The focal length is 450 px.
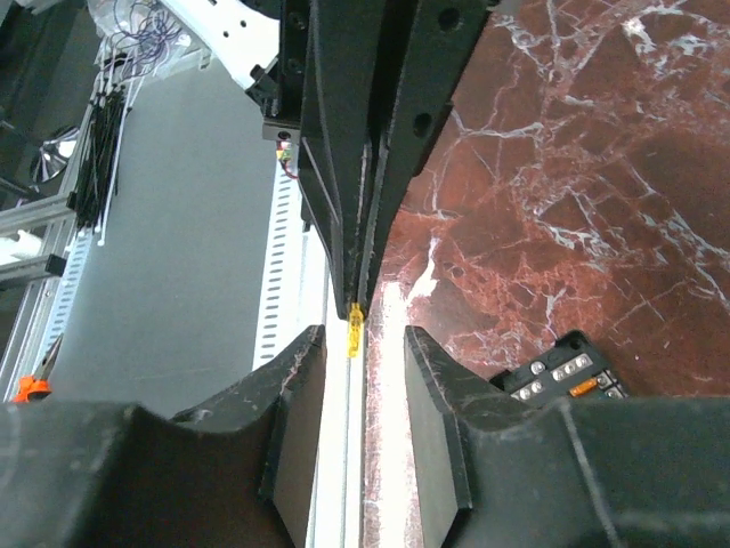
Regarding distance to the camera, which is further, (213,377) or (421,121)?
(213,377)

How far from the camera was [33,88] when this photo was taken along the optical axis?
2.943 metres

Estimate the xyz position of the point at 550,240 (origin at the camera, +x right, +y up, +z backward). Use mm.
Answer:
(167, 34, -408)

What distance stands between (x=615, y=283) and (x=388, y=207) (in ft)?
0.942

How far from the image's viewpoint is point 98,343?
1.956ft

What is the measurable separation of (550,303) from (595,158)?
5.90 inches

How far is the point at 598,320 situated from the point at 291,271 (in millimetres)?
314

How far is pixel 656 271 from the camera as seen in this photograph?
1.189ft

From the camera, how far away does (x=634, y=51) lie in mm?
444

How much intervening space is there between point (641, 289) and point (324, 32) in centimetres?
33.9

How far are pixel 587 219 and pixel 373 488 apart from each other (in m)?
0.304

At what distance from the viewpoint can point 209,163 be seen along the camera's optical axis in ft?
2.108

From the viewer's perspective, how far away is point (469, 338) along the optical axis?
404mm

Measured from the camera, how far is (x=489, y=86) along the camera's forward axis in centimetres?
50.0

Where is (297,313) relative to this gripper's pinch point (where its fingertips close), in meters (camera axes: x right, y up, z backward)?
(-0.071, -0.021, -0.337)

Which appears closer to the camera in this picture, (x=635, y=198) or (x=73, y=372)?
(x=635, y=198)

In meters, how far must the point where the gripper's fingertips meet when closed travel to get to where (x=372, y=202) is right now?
0.051

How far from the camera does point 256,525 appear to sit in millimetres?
68

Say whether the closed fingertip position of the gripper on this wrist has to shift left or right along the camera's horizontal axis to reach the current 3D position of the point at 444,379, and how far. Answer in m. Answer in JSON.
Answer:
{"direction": "right", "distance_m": 0.022}

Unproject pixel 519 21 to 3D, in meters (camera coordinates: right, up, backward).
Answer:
(0.177, 0.300, -0.519)

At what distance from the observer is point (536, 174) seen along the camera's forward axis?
0.437 metres

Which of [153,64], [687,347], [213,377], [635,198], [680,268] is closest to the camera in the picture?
[687,347]

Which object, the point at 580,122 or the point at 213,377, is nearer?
the point at 580,122

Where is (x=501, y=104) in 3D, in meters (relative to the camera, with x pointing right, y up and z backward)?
(0.145, 0.189, -0.485)

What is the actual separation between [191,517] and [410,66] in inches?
5.44

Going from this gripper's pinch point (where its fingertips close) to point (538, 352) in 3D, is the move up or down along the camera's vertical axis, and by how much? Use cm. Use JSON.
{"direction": "down", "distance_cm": 4.5}

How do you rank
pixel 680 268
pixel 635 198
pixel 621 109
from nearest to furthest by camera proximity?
pixel 680 268
pixel 635 198
pixel 621 109
